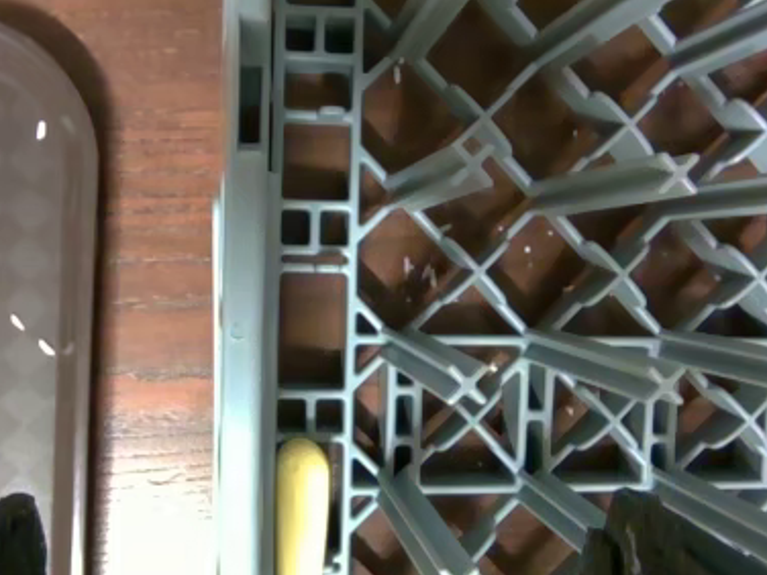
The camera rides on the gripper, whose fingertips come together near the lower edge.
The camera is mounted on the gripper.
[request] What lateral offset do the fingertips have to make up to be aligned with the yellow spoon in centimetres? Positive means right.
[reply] -0.4
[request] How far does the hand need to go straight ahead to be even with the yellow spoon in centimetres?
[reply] 11.2
